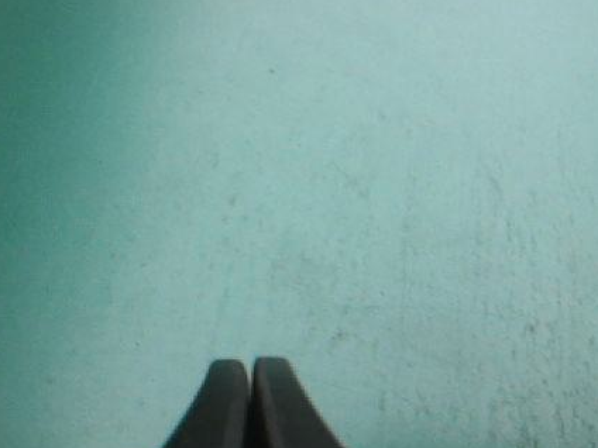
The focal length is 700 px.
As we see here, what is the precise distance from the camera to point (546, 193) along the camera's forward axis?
416 mm

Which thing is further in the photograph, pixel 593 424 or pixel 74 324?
pixel 593 424

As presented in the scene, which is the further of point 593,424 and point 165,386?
point 593,424

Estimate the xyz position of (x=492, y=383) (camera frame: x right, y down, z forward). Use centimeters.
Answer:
(9.2, 7.6, 34.1)

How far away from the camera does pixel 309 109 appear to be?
36.4 centimetres

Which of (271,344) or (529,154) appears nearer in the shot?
(271,344)

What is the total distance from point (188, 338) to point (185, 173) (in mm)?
77

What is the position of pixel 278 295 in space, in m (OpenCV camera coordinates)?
(-0.009, 0.032, 0.309)

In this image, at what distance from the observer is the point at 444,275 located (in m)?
0.357

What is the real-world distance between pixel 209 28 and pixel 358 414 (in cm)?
20.4

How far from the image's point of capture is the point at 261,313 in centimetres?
30.1

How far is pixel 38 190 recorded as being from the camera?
11.03 inches

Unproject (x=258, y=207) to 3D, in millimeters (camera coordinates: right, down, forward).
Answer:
(-19, -8, 324)

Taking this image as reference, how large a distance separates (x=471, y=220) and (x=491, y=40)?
0.140m

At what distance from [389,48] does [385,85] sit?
2.8cm

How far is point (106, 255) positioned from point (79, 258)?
0.011 m

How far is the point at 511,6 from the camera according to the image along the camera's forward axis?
0.481 m

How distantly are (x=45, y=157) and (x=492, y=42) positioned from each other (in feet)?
0.973

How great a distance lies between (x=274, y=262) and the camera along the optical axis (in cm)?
31.5

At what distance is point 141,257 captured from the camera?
288 millimetres

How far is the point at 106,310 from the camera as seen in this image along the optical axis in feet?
0.891
